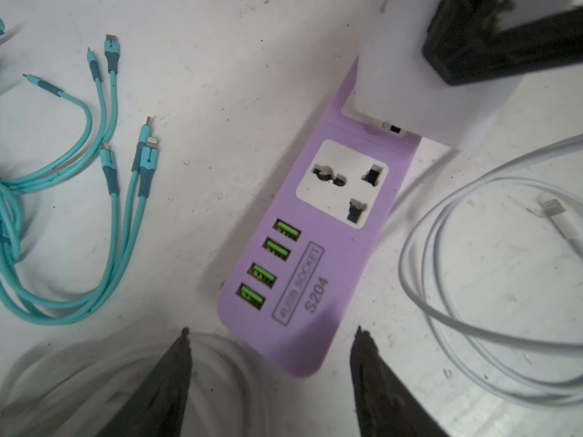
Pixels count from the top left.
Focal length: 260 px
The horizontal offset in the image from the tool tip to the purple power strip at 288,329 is 0.9 cm right.
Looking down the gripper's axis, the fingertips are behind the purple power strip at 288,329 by 1.1 cm.
